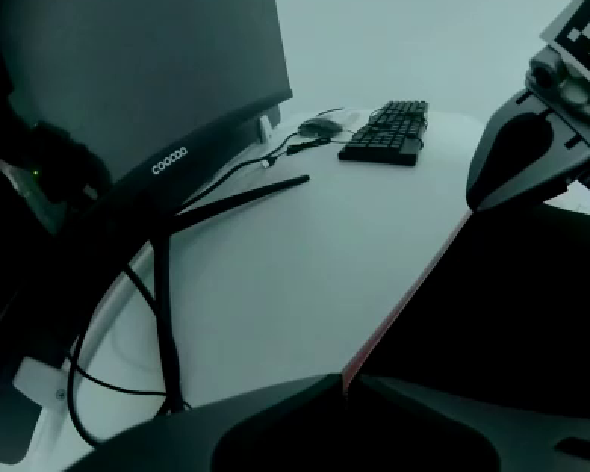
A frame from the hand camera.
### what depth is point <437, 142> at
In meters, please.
It's about 0.410 meters away.

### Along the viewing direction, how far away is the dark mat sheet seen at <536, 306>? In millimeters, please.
117 millimeters or so.

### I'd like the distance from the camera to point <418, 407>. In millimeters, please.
It's about 55 millimeters away.

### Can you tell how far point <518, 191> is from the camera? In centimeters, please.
It's about 11.9 centimeters away.

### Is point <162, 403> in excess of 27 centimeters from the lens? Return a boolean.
false

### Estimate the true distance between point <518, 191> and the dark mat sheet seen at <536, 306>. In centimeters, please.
Looks like 9.9 centimeters.

